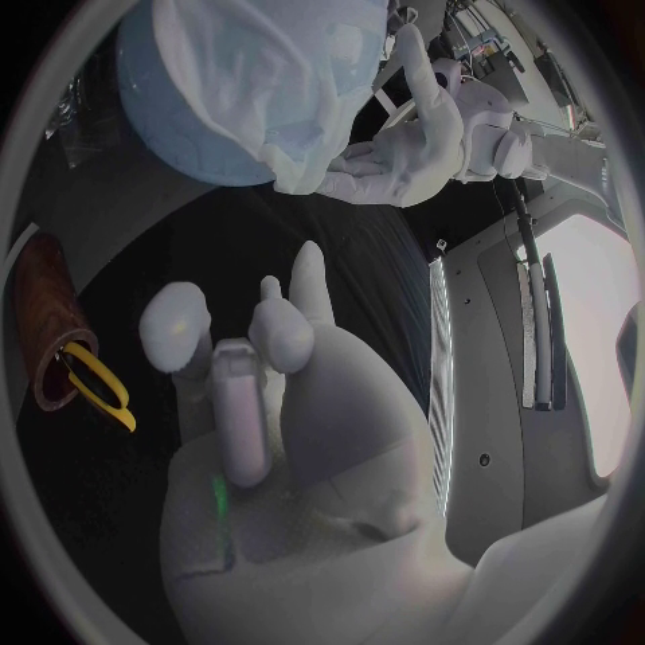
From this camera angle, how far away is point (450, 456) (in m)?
0.870

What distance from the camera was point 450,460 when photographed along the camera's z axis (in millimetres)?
855

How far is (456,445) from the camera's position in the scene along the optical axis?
889 millimetres

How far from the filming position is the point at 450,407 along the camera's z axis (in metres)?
1.082

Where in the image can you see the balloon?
(187, 109)

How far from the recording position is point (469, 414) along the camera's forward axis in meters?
0.942

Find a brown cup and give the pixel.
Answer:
(54,324)

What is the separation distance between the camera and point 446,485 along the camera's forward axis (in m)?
0.766
